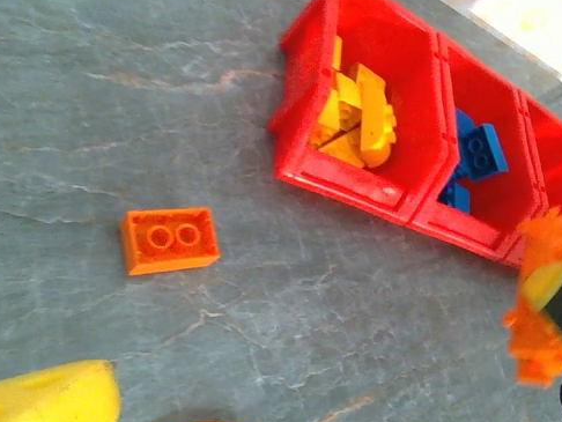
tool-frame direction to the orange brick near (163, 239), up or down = down
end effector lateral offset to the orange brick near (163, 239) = 0.10 m left
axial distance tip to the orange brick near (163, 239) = 0.16 m
